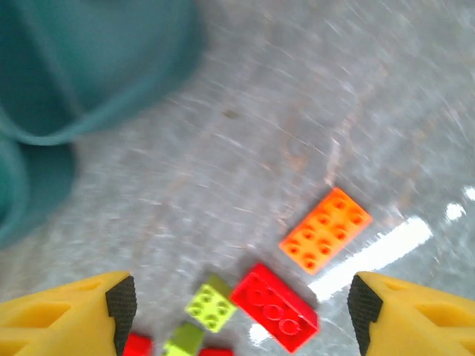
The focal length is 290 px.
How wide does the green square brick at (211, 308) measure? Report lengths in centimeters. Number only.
3.2
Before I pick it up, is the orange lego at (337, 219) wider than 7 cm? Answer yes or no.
No.
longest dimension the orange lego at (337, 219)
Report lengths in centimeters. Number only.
6.3
